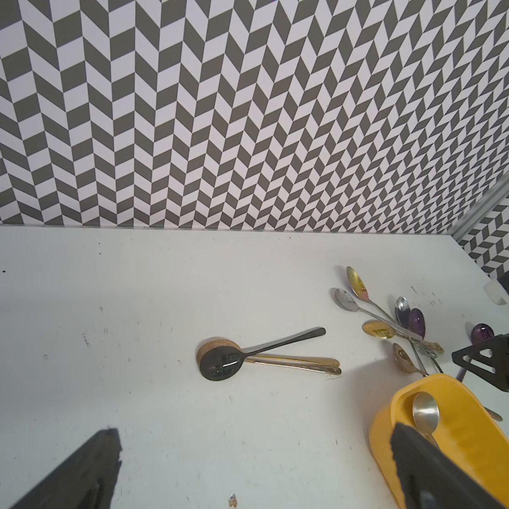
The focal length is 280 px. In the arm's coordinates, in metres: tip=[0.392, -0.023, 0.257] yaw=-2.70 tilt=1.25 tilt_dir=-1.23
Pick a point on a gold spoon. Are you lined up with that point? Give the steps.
Gold spoon: pixel (294, 364)
Where the gripper would land if it went straight down: below the picture
Error right in the picture ~ 0.157 m
Error up in the picture ~ 0.159 m
Picture right, in the arm's axes = (cos(yaw), sin(yaw)) = (cos(-2.70), sin(-2.70)) = (-0.904, -0.427)
Picture up, in the arm's axes = (-sin(yaw), cos(yaw)) = (0.427, -0.904)
Move = error right * picture right + error up * picture up = 0.157 * (-0.904, -0.427) + 0.159 * (0.427, -0.904) = (-0.074, -0.211) m
Target = tip + move = (0.392, -0.023) + (-0.074, -0.211) = (0.318, -0.234) m
Length of the move = sqrt((-0.074)**2 + (-0.211)**2) = 0.224 m
Lined up (within 0.02 m)? 0.224 >= 0.02, so no
